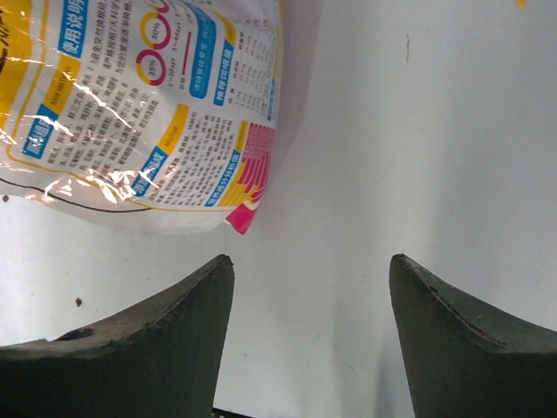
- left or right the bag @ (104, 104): left
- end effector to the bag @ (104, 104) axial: 3.4 in
